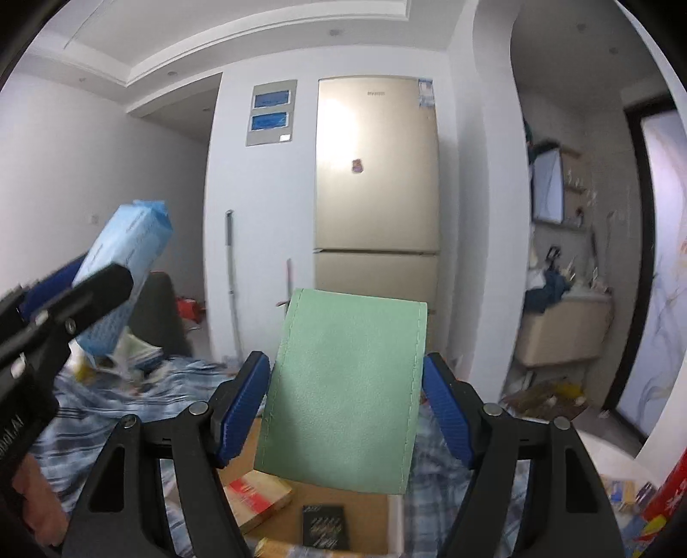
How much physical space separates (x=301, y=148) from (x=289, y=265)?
0.785 metres

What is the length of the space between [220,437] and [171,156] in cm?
352.1

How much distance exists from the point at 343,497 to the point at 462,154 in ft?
5.497

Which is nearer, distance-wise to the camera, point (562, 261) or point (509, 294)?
point (509, 294)

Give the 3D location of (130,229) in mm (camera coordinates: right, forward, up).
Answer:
(-98, 90, 26)

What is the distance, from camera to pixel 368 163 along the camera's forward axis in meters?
0.997

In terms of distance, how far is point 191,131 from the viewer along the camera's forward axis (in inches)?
99.48

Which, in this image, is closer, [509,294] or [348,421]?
[348,421]

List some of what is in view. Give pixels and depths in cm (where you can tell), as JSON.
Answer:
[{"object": "box", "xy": [378, 511], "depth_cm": 21.8}, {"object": "blue checked cloth", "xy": [107, 412]}]

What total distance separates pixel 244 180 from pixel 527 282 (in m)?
1.794

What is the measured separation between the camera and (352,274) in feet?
3.583

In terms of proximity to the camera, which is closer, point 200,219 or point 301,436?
point 301,436

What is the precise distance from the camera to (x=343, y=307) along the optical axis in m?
0.128

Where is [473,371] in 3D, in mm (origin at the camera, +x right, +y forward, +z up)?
(676, 1195, -438)

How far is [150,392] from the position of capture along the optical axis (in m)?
0.359

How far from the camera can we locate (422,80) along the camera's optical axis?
88.5 centimetres

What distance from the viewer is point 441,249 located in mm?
1525

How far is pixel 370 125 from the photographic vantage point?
0.962 m
